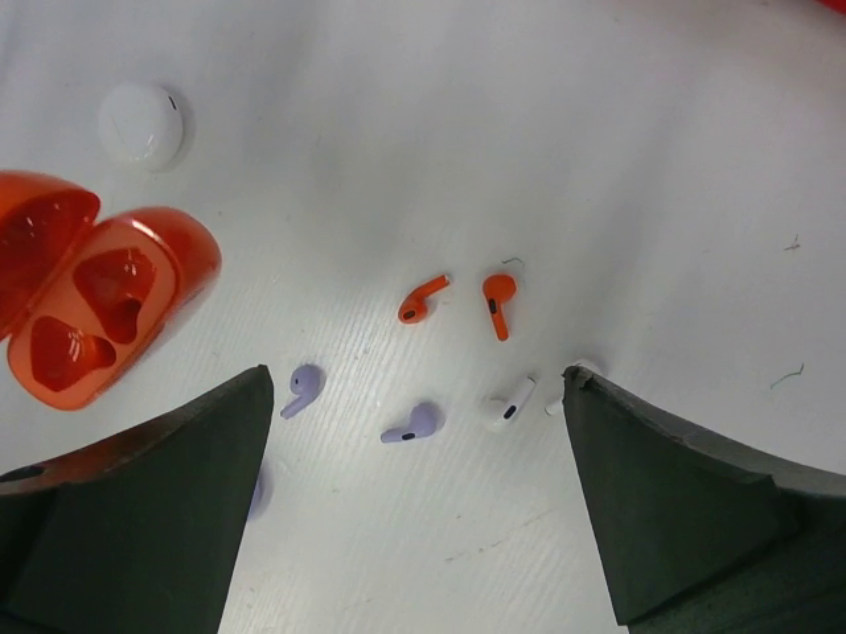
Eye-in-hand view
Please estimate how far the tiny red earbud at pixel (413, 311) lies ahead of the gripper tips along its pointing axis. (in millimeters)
About 85 millimeters.
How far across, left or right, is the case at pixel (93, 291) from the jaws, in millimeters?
Should be 58 millimeters left.
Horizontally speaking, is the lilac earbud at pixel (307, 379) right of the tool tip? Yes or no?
no
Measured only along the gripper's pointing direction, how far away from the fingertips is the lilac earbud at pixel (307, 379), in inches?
Approx. 2.7 inches.
